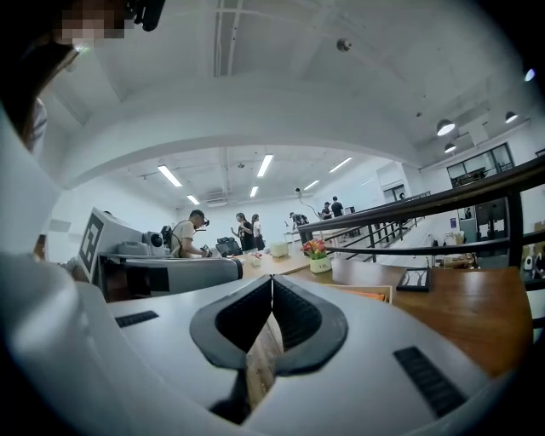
Seen from the camera, the spot at pixel (283, 265) lies at a depth of 92.2 centimeters.
The distance between the camera and the spot at pixel (356, 302) comes out to 6.1 centimeters.
The estimated distance from the spot at pixel (204, 160) to the spot at pixel (283, 265) is 358.5 centimeters.
